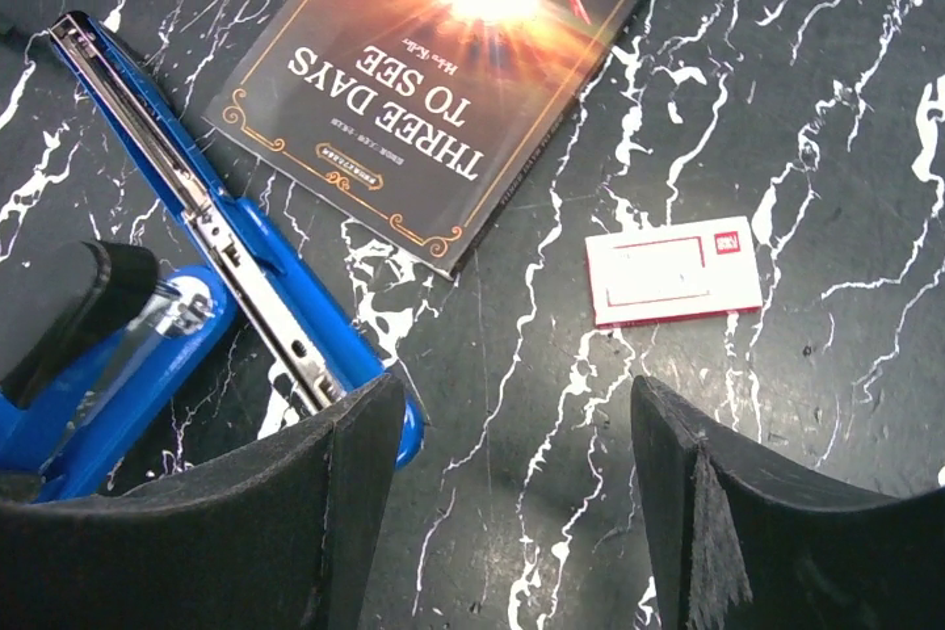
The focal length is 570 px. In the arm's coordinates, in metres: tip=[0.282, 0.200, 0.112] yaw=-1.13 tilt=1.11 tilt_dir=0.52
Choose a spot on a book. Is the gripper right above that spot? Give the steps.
Book: at (397, 99)
Going straight down, the gripper lands at: (559, 413)
Gap right in the image ≈ -0.074 m
Gap up in the image ≈ 0.150 m
Image right, in the arm's axes = (cos(yaw), sin(yaw)) = (cos(-1.13), sin(-1.13)) = (0.427, -0.904)
Image up, in the arm's axes = (-sin(yaw), cos(yaw)) = (0.904, 0.427)
Move = gap right · image right + gap up · image up = -0.074 · (0.427, -0.904) + 0.150 · (0.904, 0.427) = (0.104, 0.131) m
Goal = tip + move = (0.282, 0.200) + (0.104, 0.131) = (0.386, 0.331) m
Length of the move = √(0.104² + 0.131²) = 0.167 m
Lined up (within 0.02 m)? 0.167 ≥ 0.02, so no
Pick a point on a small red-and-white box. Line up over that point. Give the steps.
Small red-and-white box: at (671, 272)
Going straight down, the gripper lands at: (559, 413)
Gap right in the image ≈ 0.050 m
Gap up in the image ≈ 0.057 m
Image right, in the arm's axes = (cos(yaw), sin(yaw)) = (cos(-1.13), sin(-1.13)) = (0.427, -0.904)
Image up, in the arm's axes = (-sin(yaw), cos(yaw)) = (0.904, 0.427)
Move = gap right · image right + gap up · image up = 0.050 · (0.427, -0.904) + 0.057 · (0.904, 0.427) = (0.073, -0.021) m
Goal = tip + move = (0.282, 0.200) + (0.073, -0.021) = (0.355, 0.179) m
Length of the move = √(0.073² + (-0.021)²) = 0.076 m
Lined up already (within 0.02 m)? 0.076 ≥ 0.02, so no
